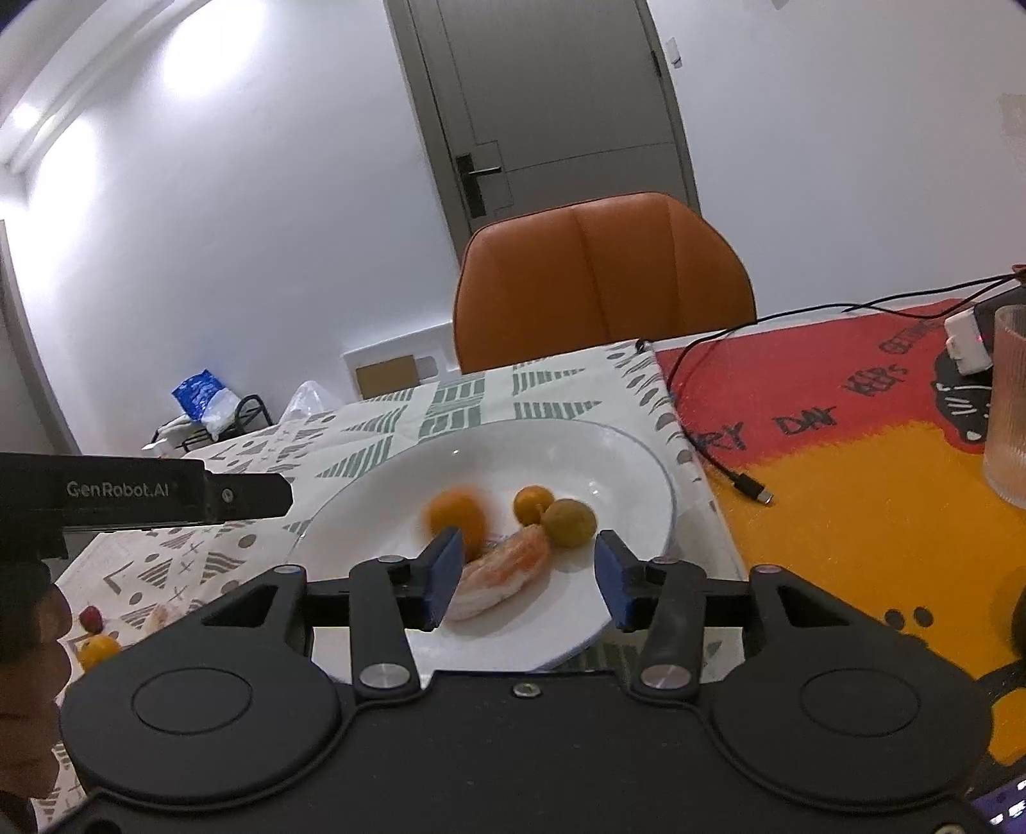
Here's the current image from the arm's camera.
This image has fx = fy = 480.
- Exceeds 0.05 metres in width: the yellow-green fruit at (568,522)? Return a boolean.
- false
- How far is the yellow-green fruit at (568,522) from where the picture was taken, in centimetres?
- ~23.5 centimetres
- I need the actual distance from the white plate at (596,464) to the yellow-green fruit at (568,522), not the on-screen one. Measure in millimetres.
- ~49 millimetres
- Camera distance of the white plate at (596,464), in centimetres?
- ~27.2 centimetres
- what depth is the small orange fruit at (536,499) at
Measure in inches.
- ~10.0 inches
